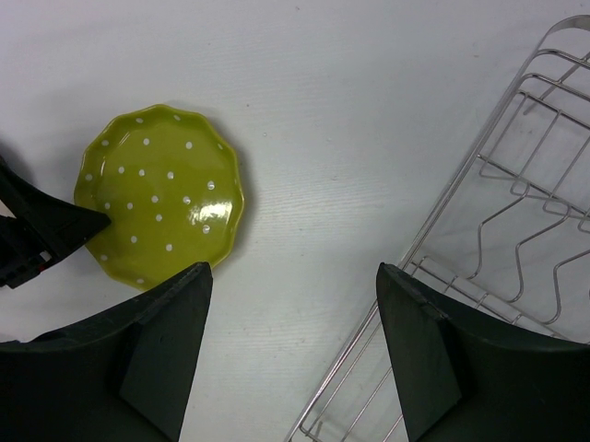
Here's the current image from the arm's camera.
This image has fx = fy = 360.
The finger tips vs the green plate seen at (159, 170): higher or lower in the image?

lower

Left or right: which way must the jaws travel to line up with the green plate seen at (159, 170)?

left

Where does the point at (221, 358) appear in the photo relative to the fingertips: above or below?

below

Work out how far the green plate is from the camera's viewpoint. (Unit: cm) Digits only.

38.8

